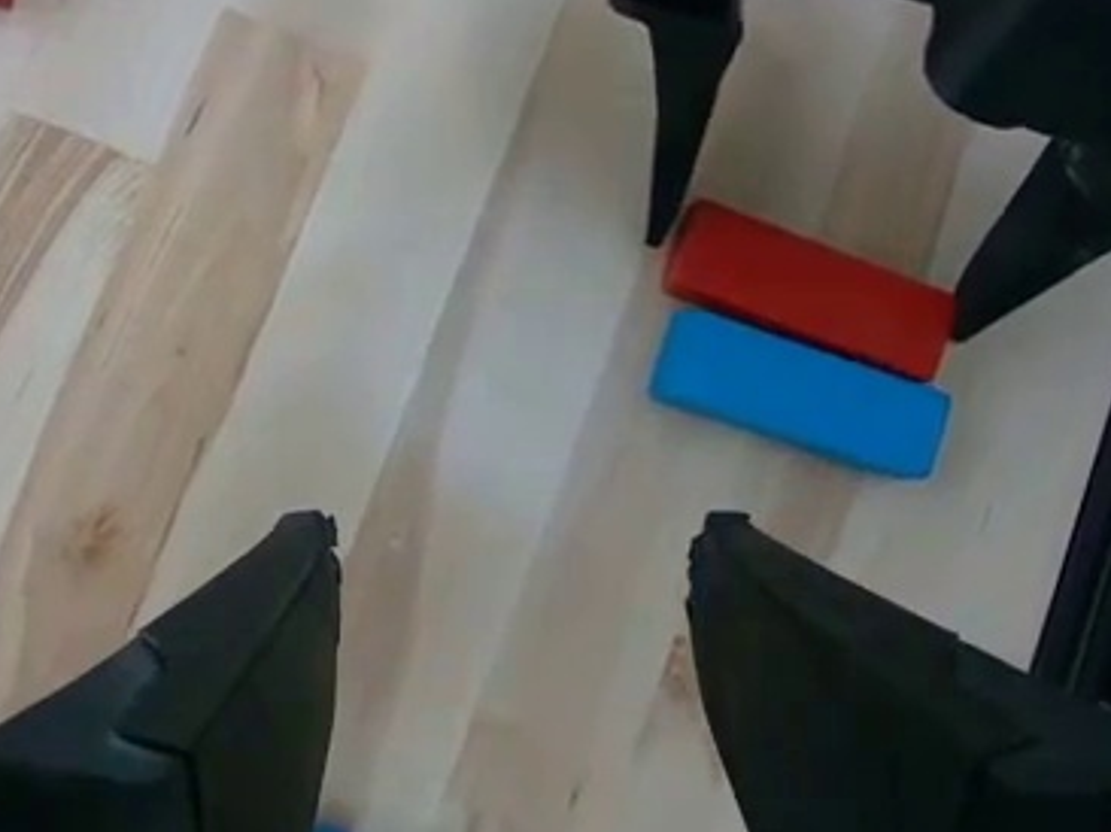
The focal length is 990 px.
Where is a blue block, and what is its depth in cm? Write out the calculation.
Pixel: (739, 375)
Edges: (662, 350), (939, 442)
Span in pixels = √((939 - 662)² + (442 - 350)²) = 292 px
Real span ≈ 7.7 cm
Distance = focal length · real span / span in pixels = 990 · 7.7 / 292 = 26.1 cm
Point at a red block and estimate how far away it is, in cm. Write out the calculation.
Pixel: (754, 271)
Edges: (674, 243), (945, 342)
Span in pixels = √((945 - 674)² + (342 - 243)²) = 289 px
Real span ≈ 7.8 cm
Distance = focal length · real span / span in pixels = 990 · 7.8 / 289 = 26.7 cm
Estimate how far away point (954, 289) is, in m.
0.27
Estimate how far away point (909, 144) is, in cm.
28.0
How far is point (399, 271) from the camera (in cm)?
26.8
